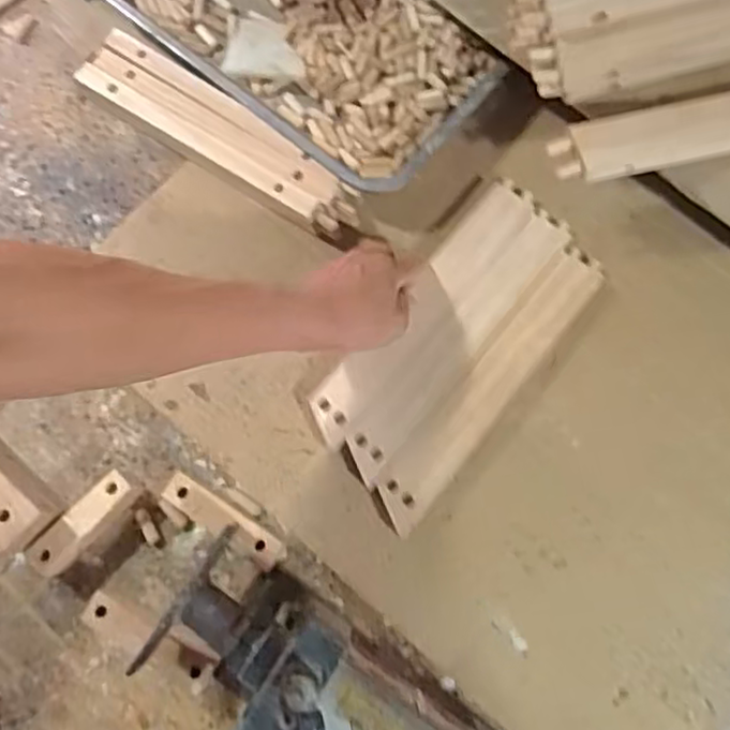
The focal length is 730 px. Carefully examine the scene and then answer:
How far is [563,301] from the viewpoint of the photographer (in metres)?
0.65

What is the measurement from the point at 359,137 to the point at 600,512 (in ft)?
1.33

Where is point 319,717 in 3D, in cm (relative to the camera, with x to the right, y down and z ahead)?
(-2.9, 23.0, 51.2)

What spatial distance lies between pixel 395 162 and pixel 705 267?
1.010 ft

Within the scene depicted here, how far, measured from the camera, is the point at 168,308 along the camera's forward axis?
1.483 feet

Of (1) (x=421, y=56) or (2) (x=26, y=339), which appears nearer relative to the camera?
(2) (x=26, y=339)

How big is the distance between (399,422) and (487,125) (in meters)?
0.32

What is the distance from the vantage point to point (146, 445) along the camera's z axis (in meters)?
0.66

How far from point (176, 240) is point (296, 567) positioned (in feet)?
1.04

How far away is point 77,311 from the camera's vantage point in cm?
41.0

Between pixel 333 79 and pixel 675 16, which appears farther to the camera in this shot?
pixel 333 79

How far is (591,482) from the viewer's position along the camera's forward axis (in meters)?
0.64

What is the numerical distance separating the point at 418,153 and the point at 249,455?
311 mm

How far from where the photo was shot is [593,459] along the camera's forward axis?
644mm

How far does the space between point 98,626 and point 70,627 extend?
45 mm

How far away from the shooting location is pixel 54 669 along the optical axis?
2.056ft

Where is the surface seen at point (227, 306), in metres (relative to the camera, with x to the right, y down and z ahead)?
(-0.089, -0.039, 0.478)

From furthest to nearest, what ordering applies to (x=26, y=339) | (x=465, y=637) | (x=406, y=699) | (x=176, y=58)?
(x=176, y=58), (x=465, y=637), (x=406, y=699), (x=26, y=339)

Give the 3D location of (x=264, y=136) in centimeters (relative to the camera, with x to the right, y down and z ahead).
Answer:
(-9.2, -21.0, 65.8)

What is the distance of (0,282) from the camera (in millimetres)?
378

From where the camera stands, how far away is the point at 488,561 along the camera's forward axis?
0.62 m

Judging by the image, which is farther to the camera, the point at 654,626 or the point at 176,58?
the point at 176,58

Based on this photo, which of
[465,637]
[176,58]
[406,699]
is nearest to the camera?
[406,699]
